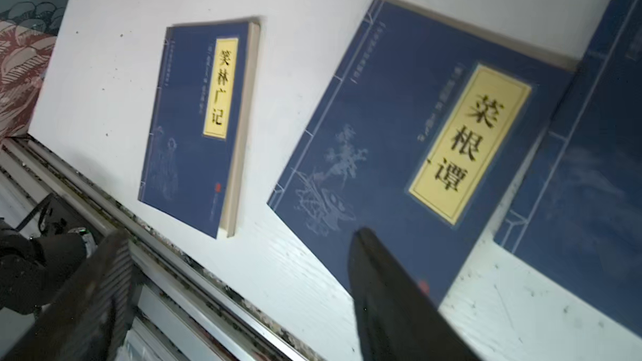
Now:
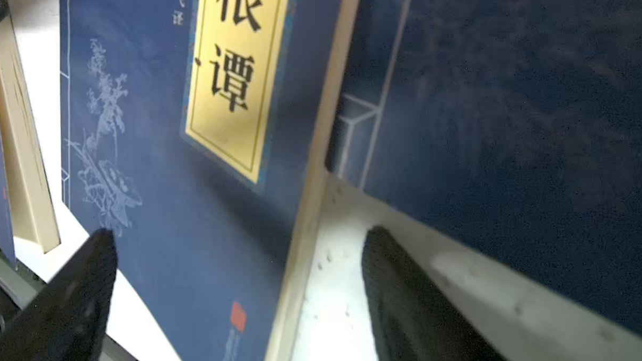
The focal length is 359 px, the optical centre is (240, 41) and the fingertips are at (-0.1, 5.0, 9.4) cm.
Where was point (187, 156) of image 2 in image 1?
[405, 203]
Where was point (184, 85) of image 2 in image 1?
[414, 168]
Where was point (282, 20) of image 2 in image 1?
[488, 162]
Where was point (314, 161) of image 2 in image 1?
[488, 229]
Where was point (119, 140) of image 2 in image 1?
[347, 181]
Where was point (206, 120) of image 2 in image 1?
[426, 189]
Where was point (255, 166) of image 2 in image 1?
[455, 219]
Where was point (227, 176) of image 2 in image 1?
[435, 219]
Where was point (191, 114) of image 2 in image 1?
[416, 183]
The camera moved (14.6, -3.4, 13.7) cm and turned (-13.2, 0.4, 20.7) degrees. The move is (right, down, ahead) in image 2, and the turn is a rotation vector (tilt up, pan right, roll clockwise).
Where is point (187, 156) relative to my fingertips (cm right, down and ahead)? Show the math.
Match in image 1: (405, 203)
Lens distortion: small
Corrected for the turn = (405, 203) rotated by (13.2, -0.4, -20.7) degrees = (423, 50)
Shift in x = 423 - 187 = 236 px
Pixels from centre = 423 - 240 = 183 px
Depth = (focal length * move right - pixels from centre * move ahead) / shift = (359 * 14.6 - 183 * 13.7) / 236 = (5241.4 - 2507.1) / 236 = 2734.3 / 236 = 11.6 cm
Right of the camera ≈ -1.7 cm
Down from the camera ≈ 3.5 cm
Offset = (right, down, depth) - fingertips = (-1.7, 3.5, 11.6) - (-0.1, 5.0, 9.4) = (-1.6, -1.5, 2.2) cm
Between the fingers? no
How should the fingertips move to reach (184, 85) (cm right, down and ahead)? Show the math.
Match in image 1: (414, 168)
Lens distortion: small
Corrected for the turn = (414, 168) rotated by (13.2, -0.4, -20.7) degrees = (423, 17)
Shift in x = 423 - 184 = 239 px
Pixels from centre = 423 - 240 = 183 px
Depth = (focal length * move right - pixels from centre * move ahead) / shift = (359 * 14.6 - 183 * 13.7) / 239 = (5241.4 - 2507.1) / 239 = 2734.3 / 239 = 11.4 cm
Right of the camera = (x - centre x) * depth / focal length = (184 - 240) * 11.4 / 359 = -1.8 cm
Down from the camera = (y - centre y) * depth / focal length = (85 - 41) * 11.4 / 359 = 1.4 cm
Offset = (right, down, depth) - fingertips = (-1.8, 1.4, 11.4) - (-0.1, 5.0, 9.4) = (-1.7, -3.6, 2.0) cm
Between the fingers? no
